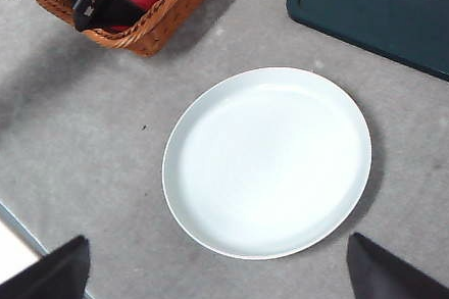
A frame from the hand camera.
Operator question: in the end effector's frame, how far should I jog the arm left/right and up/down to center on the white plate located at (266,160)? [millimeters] right: 43 and down: 95
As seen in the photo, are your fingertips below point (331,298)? no
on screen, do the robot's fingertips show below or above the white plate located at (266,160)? below
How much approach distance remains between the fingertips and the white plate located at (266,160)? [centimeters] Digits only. 27.1
